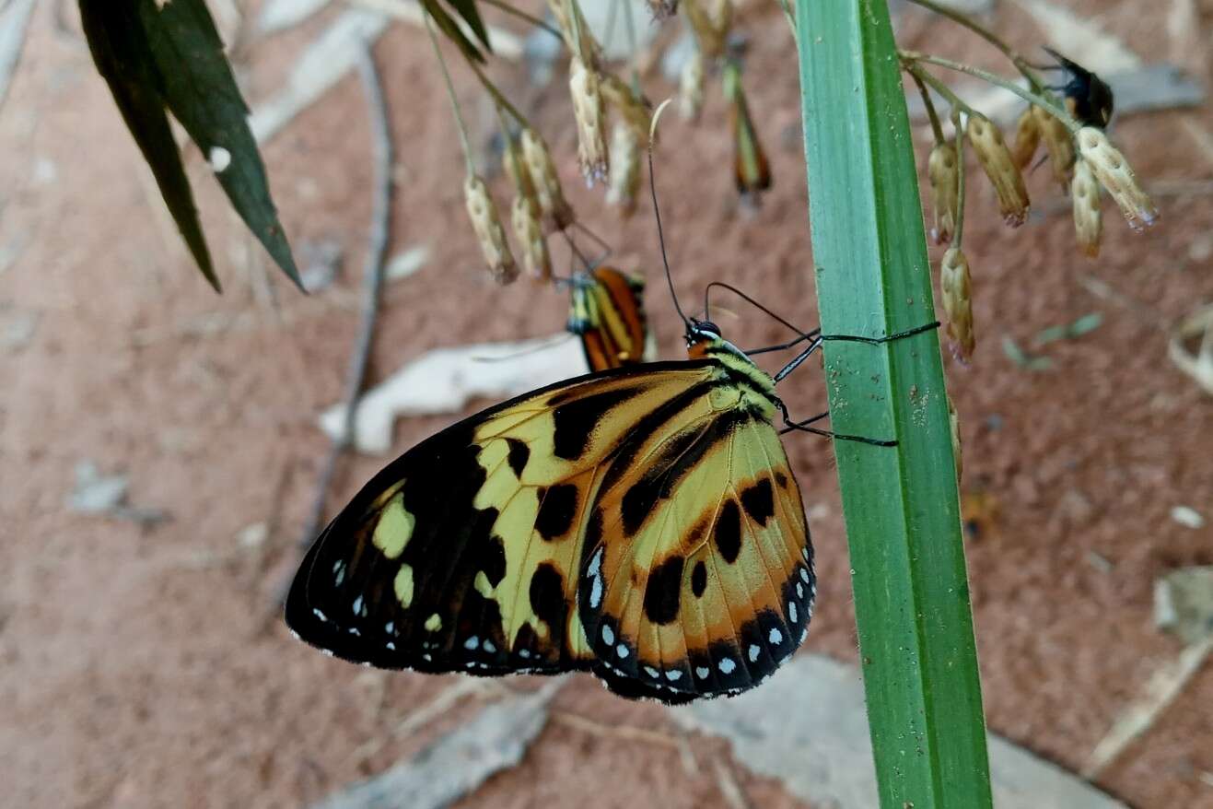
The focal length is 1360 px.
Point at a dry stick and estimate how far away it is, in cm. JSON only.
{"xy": [371, 290], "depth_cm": 24.7}
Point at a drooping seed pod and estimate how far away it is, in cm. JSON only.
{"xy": [589, 122], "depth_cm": 12.4}
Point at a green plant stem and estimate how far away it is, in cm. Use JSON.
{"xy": [997, 83], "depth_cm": 11.3}
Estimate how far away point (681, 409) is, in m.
0.134
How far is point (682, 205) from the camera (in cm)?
22.8
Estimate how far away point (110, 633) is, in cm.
21.8
